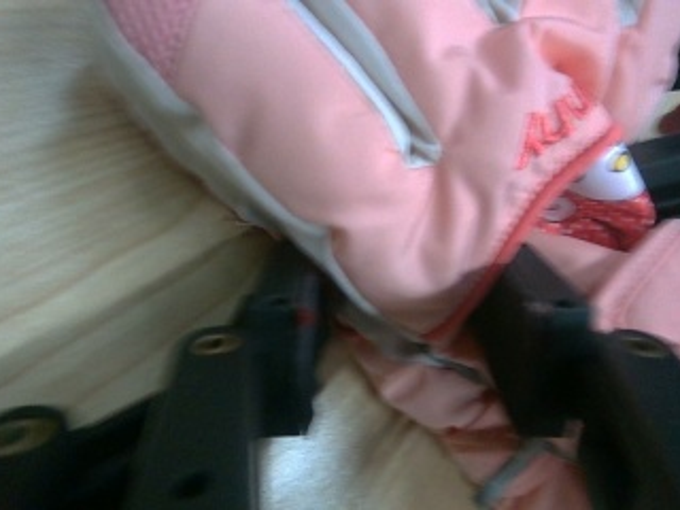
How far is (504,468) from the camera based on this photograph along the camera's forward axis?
0.093 m

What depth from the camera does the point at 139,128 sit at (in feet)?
0.328

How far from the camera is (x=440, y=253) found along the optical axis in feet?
0.264

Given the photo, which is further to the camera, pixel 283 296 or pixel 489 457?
pixel 489 457

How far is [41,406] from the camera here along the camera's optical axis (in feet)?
0.203

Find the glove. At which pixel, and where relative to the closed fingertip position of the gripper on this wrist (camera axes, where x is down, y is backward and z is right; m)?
(417, 160), offset (-0.026, 0.024, 0.001)

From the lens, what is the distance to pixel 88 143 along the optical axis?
0.094 m

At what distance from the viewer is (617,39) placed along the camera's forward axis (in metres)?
0.104

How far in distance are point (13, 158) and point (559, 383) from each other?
0.102 m

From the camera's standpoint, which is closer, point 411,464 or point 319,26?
point 319,26

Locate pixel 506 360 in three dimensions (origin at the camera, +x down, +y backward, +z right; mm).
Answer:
(18, -79, 29)

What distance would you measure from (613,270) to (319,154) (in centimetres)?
6.0

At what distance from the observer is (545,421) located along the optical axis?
7.4 cm

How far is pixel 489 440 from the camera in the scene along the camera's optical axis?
9.5 centimetres

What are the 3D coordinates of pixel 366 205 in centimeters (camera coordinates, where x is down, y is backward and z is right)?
(-0.9, -8.5, 0.5)

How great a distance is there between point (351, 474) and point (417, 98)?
0.082 m

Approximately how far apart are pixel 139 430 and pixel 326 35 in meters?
0.071
